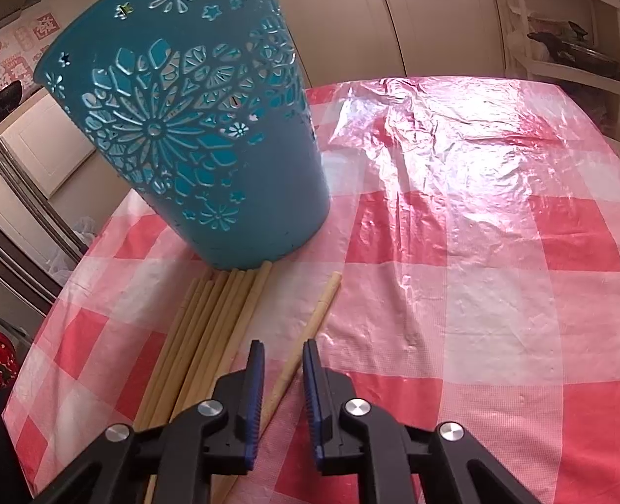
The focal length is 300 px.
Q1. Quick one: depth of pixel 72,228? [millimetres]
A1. Roughly 859 mm.

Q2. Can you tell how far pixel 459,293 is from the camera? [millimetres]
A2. Estimated at 125 mm.

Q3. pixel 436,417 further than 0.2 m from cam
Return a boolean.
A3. false

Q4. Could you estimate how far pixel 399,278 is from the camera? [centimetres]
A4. That's 14.0 cm.

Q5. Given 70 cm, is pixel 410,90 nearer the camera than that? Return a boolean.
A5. true

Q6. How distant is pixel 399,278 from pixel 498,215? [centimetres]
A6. That's roughly 7.1 cm.

